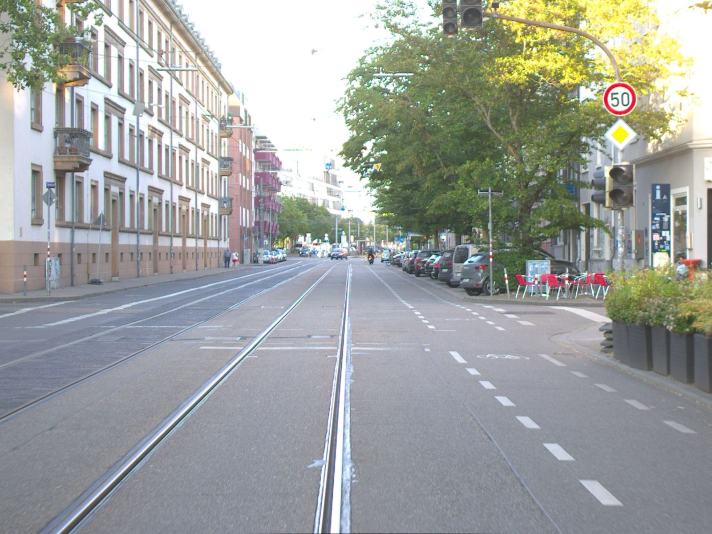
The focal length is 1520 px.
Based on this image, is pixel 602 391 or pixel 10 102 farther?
pixel 10 102

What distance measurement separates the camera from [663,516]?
838 cm

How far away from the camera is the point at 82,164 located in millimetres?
57209

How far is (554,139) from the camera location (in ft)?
151

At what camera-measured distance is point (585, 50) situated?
4420 centimetres

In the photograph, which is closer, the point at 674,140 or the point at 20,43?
the point at 20,43

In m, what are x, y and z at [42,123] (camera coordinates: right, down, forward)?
(-10.27, -4.65, 49.99)

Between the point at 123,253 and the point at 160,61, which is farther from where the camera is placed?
the point at 160,61

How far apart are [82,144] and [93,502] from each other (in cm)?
4783

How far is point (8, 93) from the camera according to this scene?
160 feet

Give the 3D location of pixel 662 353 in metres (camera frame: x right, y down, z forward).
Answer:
(4.00, 1.13, 19.84)

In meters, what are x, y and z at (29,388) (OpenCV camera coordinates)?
(-3.19, 1.18, 14.93)

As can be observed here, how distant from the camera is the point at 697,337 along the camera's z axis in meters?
18.1

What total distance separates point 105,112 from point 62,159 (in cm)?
910

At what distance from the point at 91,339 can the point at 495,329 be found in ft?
24.2

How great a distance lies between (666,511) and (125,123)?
201ft

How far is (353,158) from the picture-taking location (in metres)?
69.8

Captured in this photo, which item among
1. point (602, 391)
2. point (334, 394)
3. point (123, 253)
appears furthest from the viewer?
point (123, 253)

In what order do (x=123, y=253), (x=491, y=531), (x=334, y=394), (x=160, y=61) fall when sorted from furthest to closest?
(x=160, y=61), (x=123, y=253), (x=334, y=394), (x=491, y=531)

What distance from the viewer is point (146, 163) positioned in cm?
7329

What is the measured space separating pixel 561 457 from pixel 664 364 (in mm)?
9117

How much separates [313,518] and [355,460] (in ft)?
7.30

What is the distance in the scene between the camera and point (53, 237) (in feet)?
169
